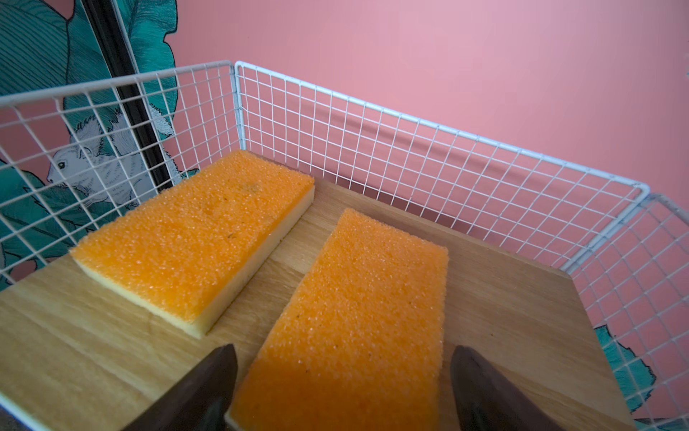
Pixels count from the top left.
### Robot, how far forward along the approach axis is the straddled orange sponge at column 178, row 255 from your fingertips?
1.4 inches forward.

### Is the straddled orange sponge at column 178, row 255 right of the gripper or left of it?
I'm going with left.

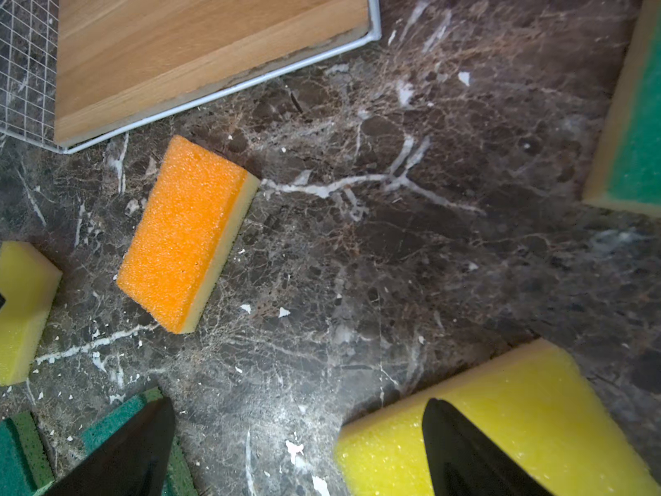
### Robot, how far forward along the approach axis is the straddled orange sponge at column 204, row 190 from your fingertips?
5.0 inches forward.

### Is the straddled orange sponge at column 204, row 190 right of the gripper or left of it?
I'm going with left.

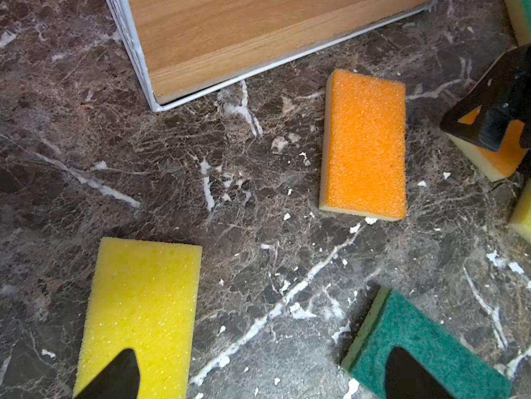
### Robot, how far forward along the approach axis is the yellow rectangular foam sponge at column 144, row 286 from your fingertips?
3.9 inches forward.

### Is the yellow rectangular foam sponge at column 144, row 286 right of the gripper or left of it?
I'm going with left.

